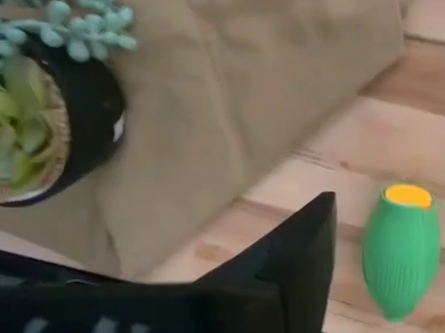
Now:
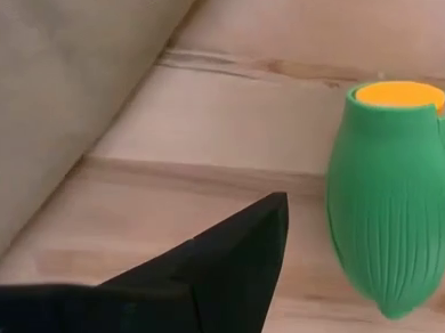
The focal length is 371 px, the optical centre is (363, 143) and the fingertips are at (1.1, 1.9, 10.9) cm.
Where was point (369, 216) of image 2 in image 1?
[382, 255]
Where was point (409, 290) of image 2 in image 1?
[398, 299]
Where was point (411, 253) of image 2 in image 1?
[401, 278]
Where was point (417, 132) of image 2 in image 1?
[408, 216]
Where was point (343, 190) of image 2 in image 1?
[372, 240]
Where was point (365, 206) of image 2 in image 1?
[381, 250]
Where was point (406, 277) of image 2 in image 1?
[398, 292]
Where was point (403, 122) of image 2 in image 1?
[405, 213]
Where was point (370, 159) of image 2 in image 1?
[386, 226]
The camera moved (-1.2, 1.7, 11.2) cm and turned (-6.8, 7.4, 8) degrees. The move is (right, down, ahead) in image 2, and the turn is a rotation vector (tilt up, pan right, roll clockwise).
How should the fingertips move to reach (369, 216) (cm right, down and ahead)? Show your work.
In image 1: (382, 255)
Lens distortion: small
Without the rotation = (382, 255) rotated by (6.8, -7.4, -8) degrees = (346, 208)
Parallax in x = 346 - 369 = -23 px
Pixels from centre = 346 - 363 = -17 px
Depth = (focal length * move right - pixels from centre * move ahead) / parallax = (371 * (-1.2) - (-17) * 11.2) / (-23) = (-445.2 - (-190.4)) / (-23) = -254.8 / (-23) = 11.1 cm
Right of the camera = (x - centre x) * depth / focal length = (369 - 363) * 11.1 / 371 = 0.2 cm
Down from the camera = (y - centre y) * depth / focal length = (216 - 143) * 11.1 / 371 = 2.2 cm
Offset = (right, down, depth) - fingertips = (0.2, 2.2, 11.1) - (1.1, 1.9, 10.9) = (-0.9, 0.3, 0.2) cm
If I closed now, would that point be between the fingertips? yes
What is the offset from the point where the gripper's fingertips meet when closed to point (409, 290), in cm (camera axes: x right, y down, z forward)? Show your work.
In image 1: (398, 299)
Lens distortion: small
Without the rotation = (398, 299) rotated by (6.8, -7.4, -8) degrees = (367, 246)
Parallax in y = 246 - 290 = -44 px
Pixels from centre = 246 - 143 = 103 px
Depth = (focal length * move down - pixels from centre * move ahead) / parallax = (371 * 1.7 - 103 * 11.2) / (-44) = (630.7 - 1153.6) / (-44) = -522.9 / (-44) = 11.9 cm
Right of the camera = (x - centre x) * depth / focal length = (409 - 363) * 11.9 / 371 = 1.5 cm
Down from the camera = (y - centre y) * depth / focal length = (290 - 143) * 11.9 / 371 = 4.7 cm
Offset = (right, down, depth) - fingertips = (1.5, 4.7, 11.9) - (1.1, 1.9, 10.9) = (0.4, 2.8, 1.0) cm
If I closed now, would that point be between the fingertips? no
